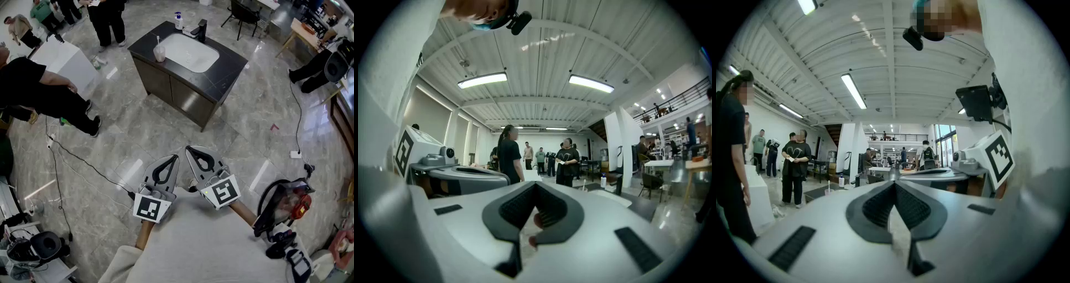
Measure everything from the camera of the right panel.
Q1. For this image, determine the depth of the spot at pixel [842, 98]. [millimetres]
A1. 2041 millimetres

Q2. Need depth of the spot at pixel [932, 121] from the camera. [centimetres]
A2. 291.7 centimetres

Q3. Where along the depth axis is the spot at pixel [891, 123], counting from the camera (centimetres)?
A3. 296.3 centimetres

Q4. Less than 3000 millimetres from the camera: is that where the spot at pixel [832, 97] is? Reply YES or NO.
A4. YES

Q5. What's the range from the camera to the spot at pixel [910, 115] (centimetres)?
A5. 294.6 centimetres

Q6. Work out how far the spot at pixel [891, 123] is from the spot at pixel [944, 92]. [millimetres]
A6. 1909 millimetres

